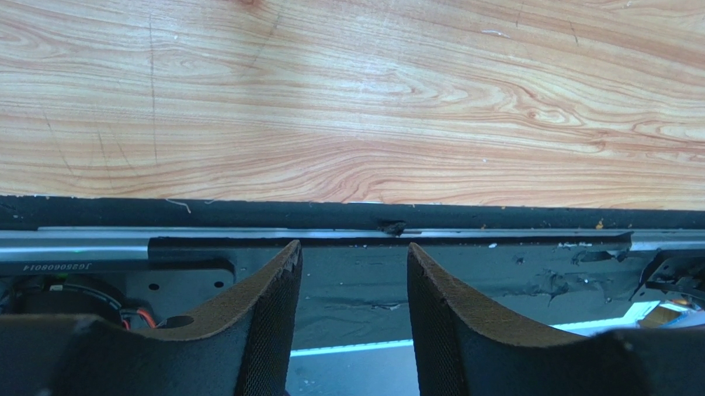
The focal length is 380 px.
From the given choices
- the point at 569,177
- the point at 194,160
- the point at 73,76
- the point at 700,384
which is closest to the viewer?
the point at 700,384

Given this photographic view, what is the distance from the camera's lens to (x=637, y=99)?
0.852 feet

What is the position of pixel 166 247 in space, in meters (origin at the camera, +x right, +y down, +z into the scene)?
(-0.119, 0.032, 0.243)

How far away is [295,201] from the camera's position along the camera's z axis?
24.7cm

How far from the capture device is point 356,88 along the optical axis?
0.691 feet

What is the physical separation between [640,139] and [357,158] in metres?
0.221

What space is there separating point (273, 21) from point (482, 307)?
0.526 feet

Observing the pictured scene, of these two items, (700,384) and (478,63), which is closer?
(700,384)

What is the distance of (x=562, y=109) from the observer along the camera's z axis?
0.822 feet

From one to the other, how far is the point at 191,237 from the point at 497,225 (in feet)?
0.804

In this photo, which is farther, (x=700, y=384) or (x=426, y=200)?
(x=426, y=200)

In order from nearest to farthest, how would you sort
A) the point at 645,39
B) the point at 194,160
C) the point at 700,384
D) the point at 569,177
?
the point at 700,384, the point at 194,160, the point at 645,39, the point at 569,177

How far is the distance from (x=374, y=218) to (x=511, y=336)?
0.751 ft

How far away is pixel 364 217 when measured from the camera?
11.27 inches

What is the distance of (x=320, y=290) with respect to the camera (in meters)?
0.296

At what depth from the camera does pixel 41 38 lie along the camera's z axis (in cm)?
16.5

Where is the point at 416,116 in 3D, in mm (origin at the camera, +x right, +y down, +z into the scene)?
(38, -49, 229)

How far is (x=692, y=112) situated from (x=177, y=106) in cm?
35.5

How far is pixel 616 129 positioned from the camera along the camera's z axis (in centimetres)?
27.2

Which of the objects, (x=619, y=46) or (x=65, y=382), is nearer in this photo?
(x=65, y=382)

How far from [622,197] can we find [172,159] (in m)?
0.349

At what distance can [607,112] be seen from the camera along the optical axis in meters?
0.261

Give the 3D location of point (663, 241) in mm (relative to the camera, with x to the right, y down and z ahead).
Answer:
(310, 44, 370)
